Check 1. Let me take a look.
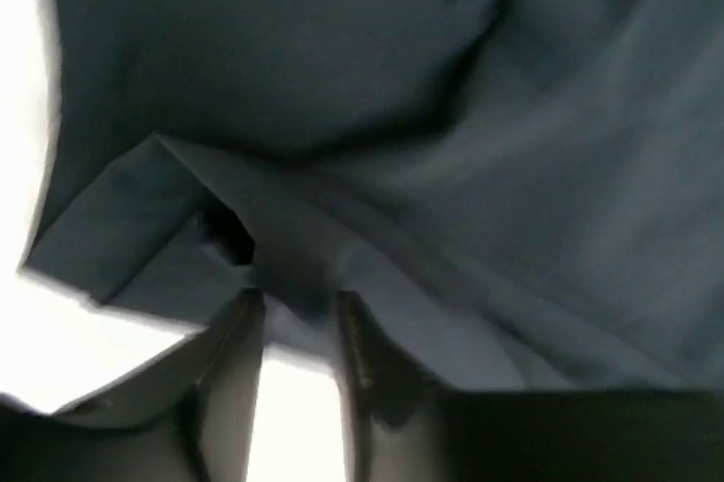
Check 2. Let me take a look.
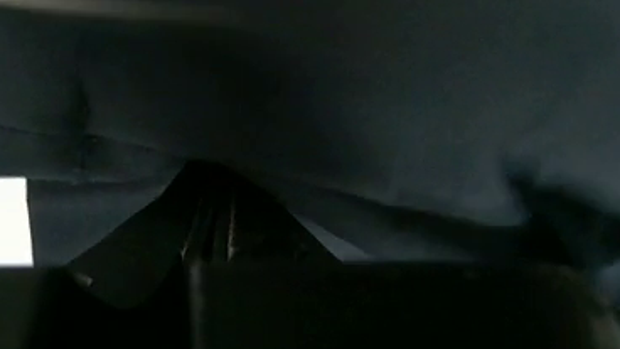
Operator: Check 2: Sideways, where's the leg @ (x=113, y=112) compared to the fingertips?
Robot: 0.018 meters to the left
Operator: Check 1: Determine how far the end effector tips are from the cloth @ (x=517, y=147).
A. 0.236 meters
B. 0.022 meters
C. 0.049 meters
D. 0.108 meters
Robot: D
